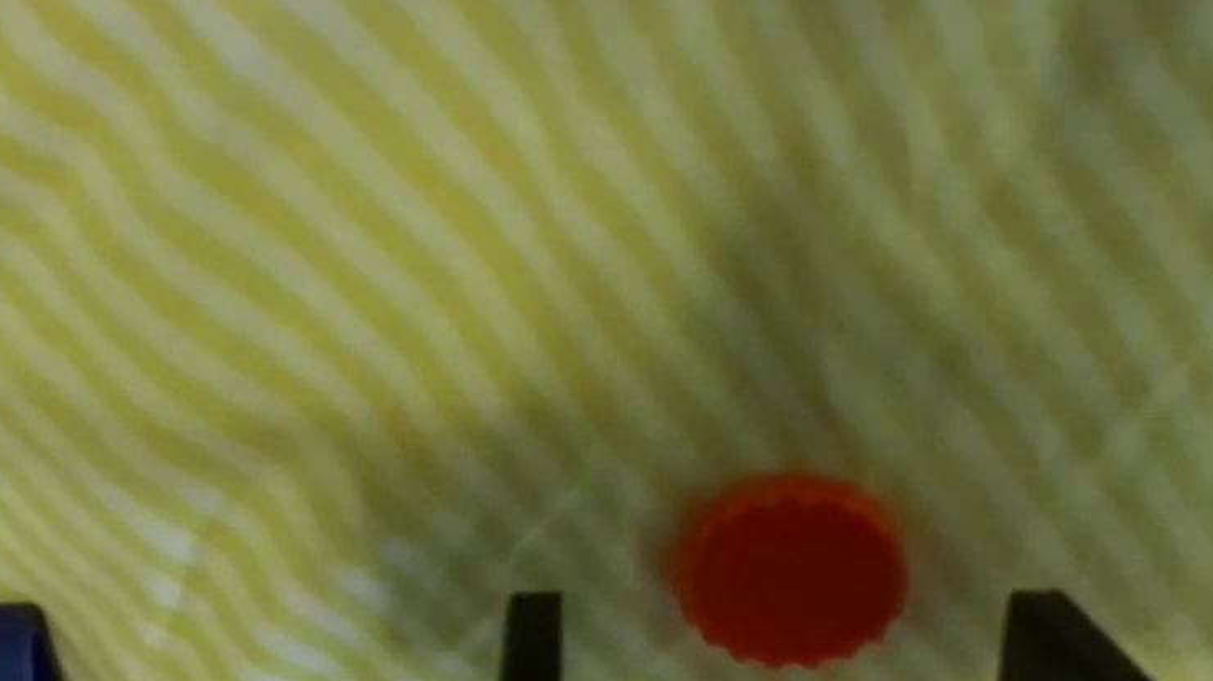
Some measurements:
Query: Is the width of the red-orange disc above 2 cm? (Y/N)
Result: Y
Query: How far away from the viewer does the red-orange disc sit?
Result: 15.8 cm
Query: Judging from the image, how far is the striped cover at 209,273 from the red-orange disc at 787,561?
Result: 8.0 cm
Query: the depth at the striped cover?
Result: 14.3 cm
